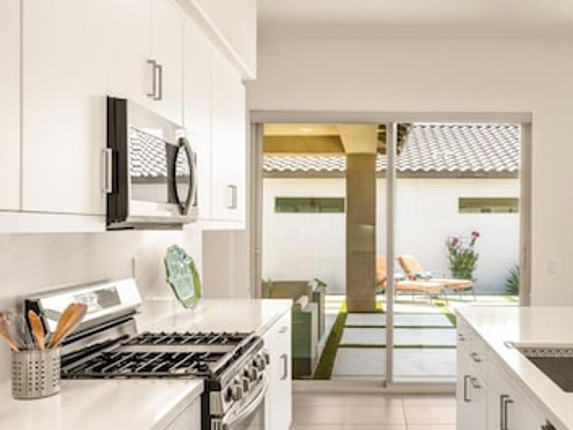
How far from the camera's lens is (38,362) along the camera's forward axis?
1807mm

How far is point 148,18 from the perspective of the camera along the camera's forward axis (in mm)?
2293

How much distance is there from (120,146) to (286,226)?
10.9 ft

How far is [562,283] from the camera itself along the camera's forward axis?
4.79 metres

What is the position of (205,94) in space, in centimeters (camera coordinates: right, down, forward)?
(-38, -58, 309)

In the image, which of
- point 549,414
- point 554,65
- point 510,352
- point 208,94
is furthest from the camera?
point 554,65

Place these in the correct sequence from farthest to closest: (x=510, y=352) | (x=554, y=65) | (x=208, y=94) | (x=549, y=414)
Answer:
(x=554, y=65)
(x=208, y=94)
(x=510, y=352)
(x=549, y=414)

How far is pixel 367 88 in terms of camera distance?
5.04 m

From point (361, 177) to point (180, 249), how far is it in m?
2.08

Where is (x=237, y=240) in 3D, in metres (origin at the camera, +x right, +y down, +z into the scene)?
(-0.38, 0.22, 5.16)

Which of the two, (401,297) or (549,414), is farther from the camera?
(401,297)

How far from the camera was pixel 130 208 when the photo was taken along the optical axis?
2.01 meters

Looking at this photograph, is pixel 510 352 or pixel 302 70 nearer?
pixel 510 352

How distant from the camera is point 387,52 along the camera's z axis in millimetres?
5032

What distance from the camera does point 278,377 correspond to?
10.8ft

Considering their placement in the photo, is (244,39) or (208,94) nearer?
(208,94)

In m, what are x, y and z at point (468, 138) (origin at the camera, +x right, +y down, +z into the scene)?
(1.54, -0.65, 5.11)

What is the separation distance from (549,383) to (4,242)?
5.58 feet

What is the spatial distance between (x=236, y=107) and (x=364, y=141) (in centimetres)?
170

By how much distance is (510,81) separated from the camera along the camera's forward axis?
4.91 m

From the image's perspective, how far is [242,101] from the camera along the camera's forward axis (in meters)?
3.97

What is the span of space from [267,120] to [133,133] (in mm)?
3195

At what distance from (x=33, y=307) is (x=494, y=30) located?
4.06 m
